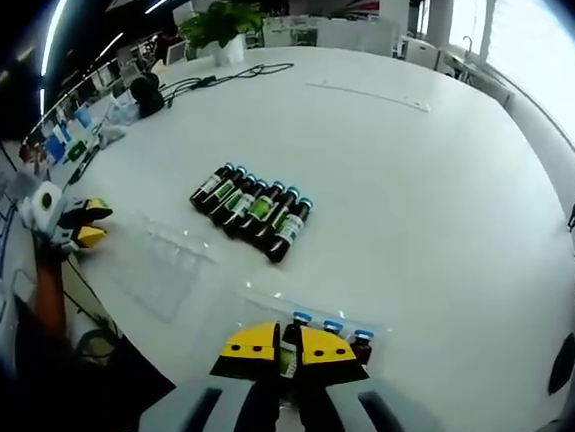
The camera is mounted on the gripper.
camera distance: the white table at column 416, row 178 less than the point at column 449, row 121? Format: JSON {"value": true}
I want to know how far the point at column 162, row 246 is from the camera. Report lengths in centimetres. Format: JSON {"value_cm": 21.4}
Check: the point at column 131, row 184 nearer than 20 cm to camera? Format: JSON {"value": false}
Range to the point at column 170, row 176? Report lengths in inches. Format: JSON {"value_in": 11.3}
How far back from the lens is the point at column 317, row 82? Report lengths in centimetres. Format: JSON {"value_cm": 44.4}
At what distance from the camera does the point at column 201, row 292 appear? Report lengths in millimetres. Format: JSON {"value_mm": 180}
